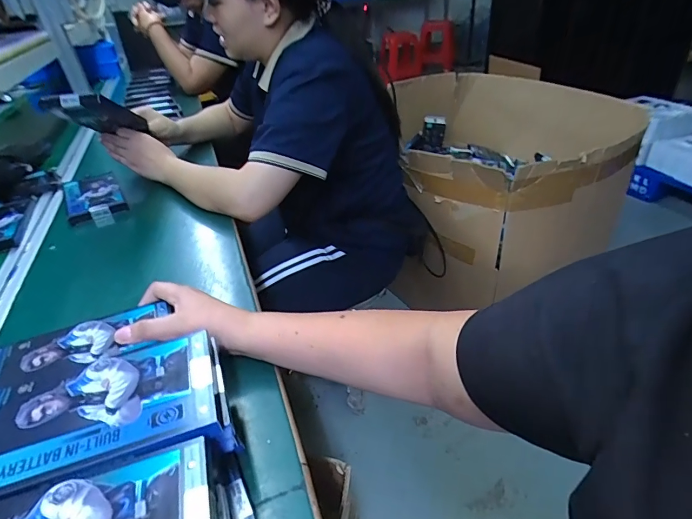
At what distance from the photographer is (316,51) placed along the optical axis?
688 millimetres

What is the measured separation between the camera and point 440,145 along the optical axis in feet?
5.847

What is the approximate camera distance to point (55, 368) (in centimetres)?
36.5

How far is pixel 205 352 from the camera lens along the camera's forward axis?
0.322 m

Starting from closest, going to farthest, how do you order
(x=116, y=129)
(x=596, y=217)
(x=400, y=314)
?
(x=400, y=314)
(x=116, y=129)
(x=596, y=217)

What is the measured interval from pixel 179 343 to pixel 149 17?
1.465 m

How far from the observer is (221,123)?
41.22 inches

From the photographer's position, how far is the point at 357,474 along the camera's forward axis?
97.3cm

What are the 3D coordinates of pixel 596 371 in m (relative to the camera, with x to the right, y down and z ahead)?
(0.115, 0.051, 0.186)

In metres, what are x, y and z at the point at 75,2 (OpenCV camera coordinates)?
(-1.039, -0.987, 1.552)

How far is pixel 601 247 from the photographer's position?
121.1cm

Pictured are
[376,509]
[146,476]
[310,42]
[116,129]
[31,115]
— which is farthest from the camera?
[31,115]

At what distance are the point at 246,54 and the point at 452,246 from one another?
0.688 metres

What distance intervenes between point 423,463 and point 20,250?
94.3cm

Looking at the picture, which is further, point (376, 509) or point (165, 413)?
point (376, 509)

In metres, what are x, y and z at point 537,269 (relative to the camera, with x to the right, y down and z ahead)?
(0.536, 0.028, 1.131)

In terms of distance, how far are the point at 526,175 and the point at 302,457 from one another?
78.9 cm

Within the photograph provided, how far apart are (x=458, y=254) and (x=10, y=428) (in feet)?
3.299

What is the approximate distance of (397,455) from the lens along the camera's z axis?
3.258ft

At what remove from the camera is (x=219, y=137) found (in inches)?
42.37

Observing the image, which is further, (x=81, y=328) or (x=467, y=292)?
(x=467, y=292)

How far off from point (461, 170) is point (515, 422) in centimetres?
79.0

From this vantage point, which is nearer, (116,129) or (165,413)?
(165,413)
